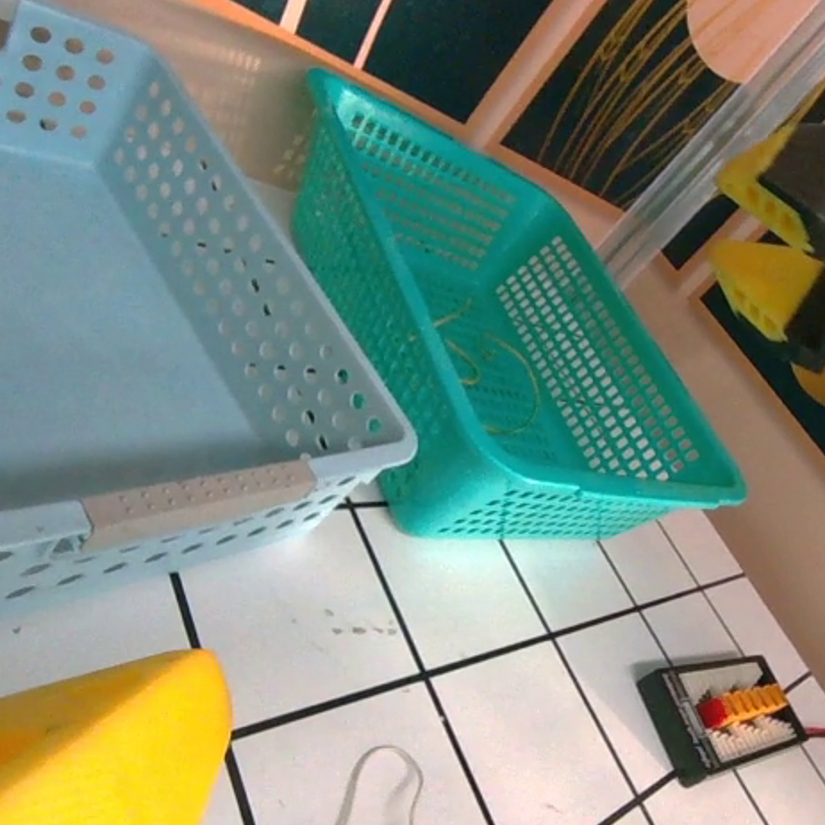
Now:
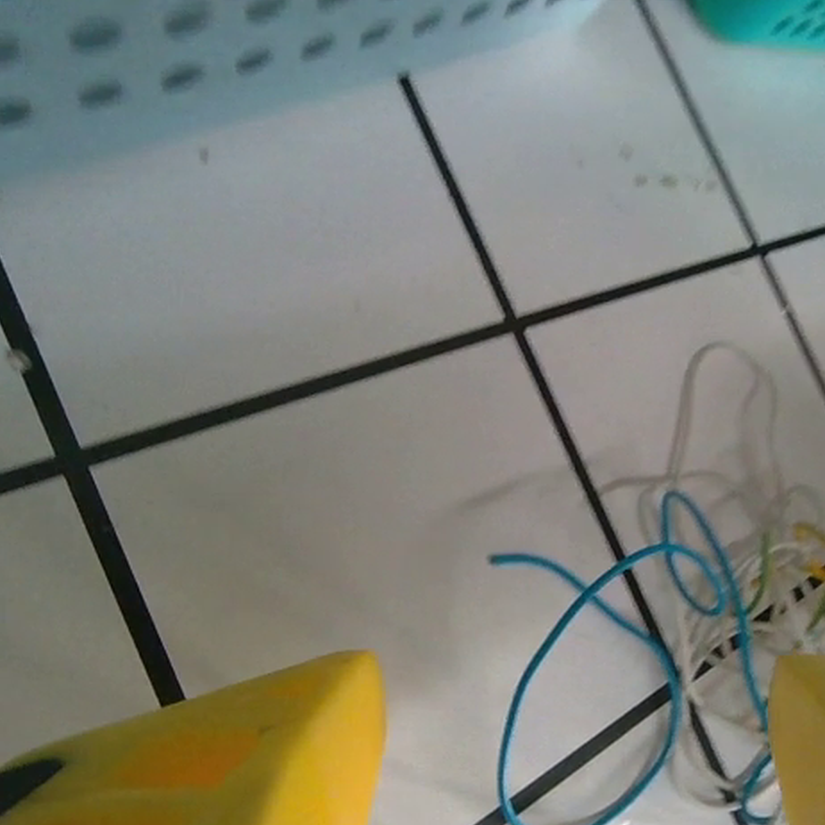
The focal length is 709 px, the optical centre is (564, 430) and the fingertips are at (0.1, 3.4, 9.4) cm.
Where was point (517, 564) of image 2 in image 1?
out of view
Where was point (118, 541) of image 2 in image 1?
out of view
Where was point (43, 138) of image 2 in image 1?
out of view
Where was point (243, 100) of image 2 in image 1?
[55, 598]
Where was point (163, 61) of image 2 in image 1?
[11, 587]
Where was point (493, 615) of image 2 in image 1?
out of view
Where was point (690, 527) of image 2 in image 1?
out of view
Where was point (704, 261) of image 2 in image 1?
[379, 685]
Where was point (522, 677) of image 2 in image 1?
out of view
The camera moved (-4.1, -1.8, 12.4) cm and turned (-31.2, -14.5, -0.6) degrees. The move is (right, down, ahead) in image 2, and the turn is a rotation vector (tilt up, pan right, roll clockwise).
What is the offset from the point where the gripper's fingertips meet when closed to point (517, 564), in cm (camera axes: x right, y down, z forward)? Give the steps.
Match in image 1: out of view, so can't triangulate
Estimated depth ≈ 16.5 cm
Right of the camera = (x - centre x) · depth / focal length = (517 - 564) · 16.5 / 709 = -1.1 cm
Down from the camera = (y - centre y) · depth / focal length = (564 - 430) · 16.5 / 709 = 3.1 cm
From the fingertips = (right, down, depth) - fingertips = (-1.1, 3.1, 16.5) - (0.1, 3.4, 9.4) = (-1.2, -0.3, 7.1) cm
Between the fingers? no
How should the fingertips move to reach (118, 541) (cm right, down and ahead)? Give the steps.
Match in image 1: out of view, so can't triangulate
Estimated depth ≈ 12.9 cm
Right of the camera = (x - centre x) · depth / focal length = (118 - 564) · 12.9 / 709 = -8.1 cm
Down from the camera = (y - centre y) · depth / focal length = (541 - 430) · 12.9 / 709 = 2.0 cm
From the fingertips = (right, down, depth) - fingertips = (-8.1, 2.0, 12.9) - (0.1, 3.4, 9.4) = (-8.2, -1.4, 3.5) cm
Between the fingers? no
